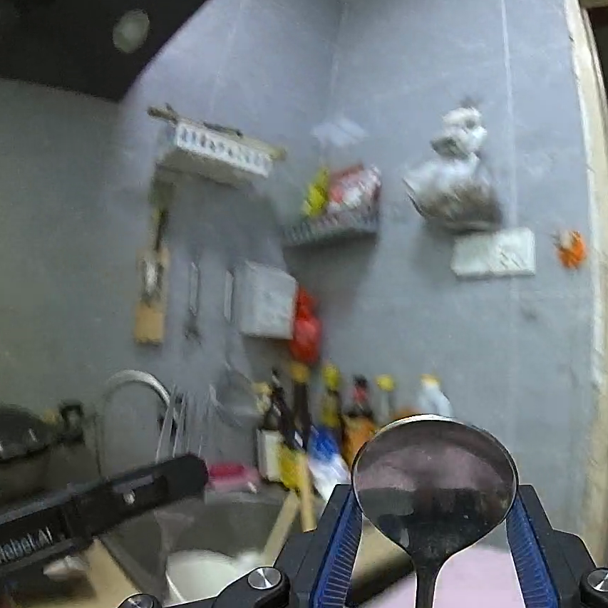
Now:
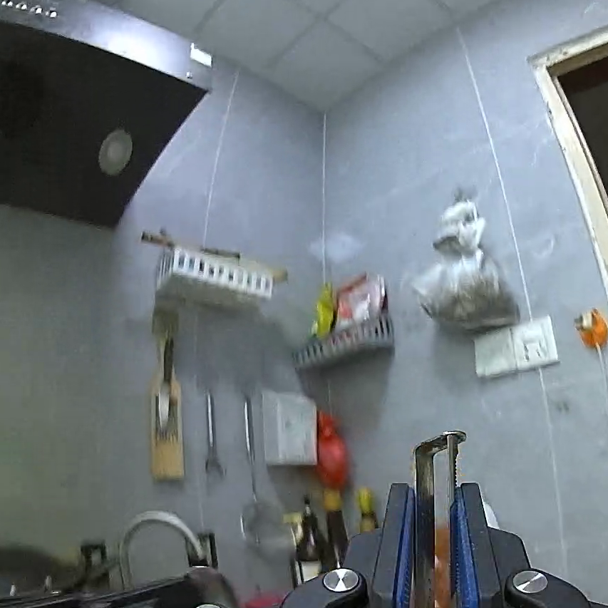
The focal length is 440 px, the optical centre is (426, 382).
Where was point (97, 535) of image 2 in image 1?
[76, 396]
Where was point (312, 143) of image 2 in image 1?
[328, 32]
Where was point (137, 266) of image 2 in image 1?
[139, 139]
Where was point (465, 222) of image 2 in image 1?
[466, 128]
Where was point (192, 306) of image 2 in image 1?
[189, 179]
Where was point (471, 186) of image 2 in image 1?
[479, 95]
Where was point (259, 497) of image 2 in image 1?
[232, 366]
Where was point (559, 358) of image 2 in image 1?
[534, 270]
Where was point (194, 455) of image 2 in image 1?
[175, 321]
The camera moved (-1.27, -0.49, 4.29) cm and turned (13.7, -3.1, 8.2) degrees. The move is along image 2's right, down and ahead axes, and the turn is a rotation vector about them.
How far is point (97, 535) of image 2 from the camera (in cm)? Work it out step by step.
Same point in image 1: (76, 396)
Lens distortion: too large to triangulate
Estimated depth: about 59.5 cm
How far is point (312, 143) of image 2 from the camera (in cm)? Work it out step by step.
Same point in image 1: (328, 32)
Lens distortion: too large to triangulate
Estimated depth: about 128.8 cm
